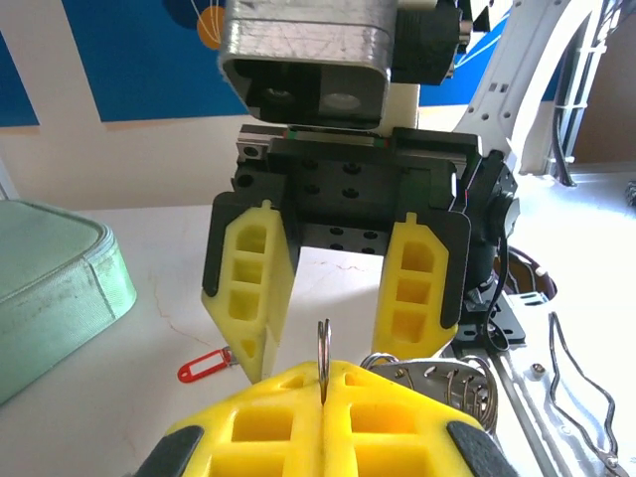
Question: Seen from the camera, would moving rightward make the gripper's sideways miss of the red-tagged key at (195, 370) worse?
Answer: Yes

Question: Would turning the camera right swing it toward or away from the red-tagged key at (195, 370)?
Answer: Away from

